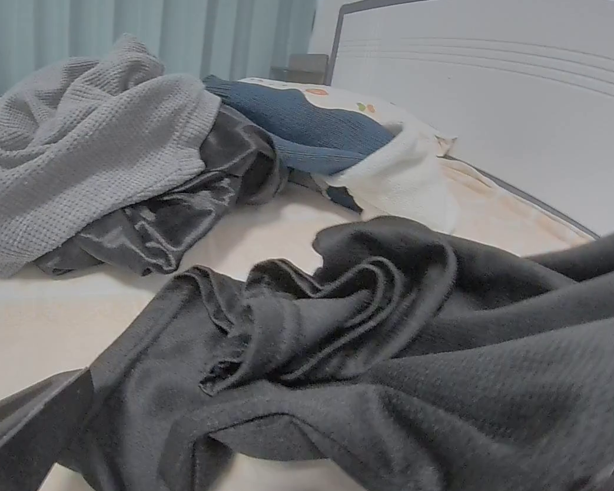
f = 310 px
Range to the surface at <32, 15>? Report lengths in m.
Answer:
0.72m
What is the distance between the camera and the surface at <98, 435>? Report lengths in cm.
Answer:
7cm
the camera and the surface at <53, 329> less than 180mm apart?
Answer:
Yes
